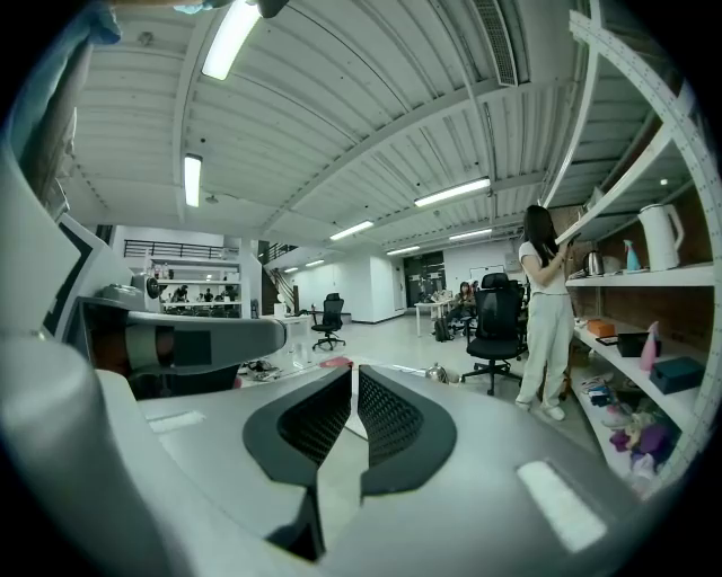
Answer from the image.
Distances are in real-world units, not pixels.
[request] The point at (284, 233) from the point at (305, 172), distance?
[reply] around 2.40 m
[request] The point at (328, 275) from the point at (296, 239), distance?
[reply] around 1.74 m
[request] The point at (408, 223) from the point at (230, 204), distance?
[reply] around 4.11 m
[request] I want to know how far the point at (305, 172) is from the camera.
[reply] around 2.18 m
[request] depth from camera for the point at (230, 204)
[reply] around 2.63 m
